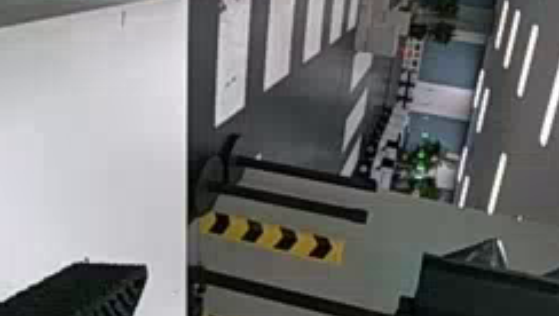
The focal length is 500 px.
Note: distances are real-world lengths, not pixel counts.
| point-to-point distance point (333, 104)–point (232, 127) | 307 cm. |
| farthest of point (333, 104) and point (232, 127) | Point (333, 104). |
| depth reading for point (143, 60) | 59 cm. |
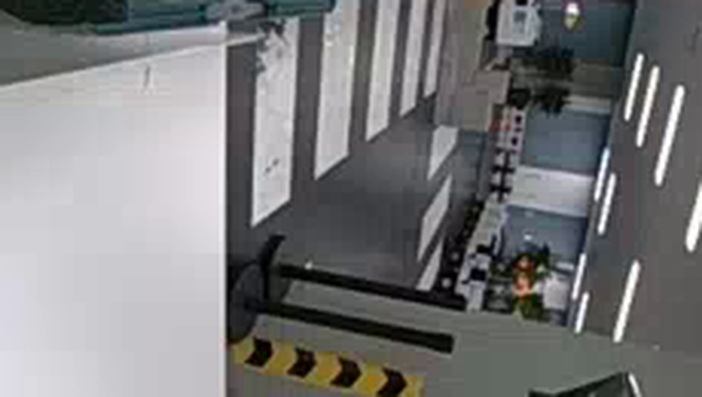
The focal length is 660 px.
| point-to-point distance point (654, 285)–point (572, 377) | 531 cm. |
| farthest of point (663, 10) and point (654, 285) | Point (663, 10). |
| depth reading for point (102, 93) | 51 cm. |
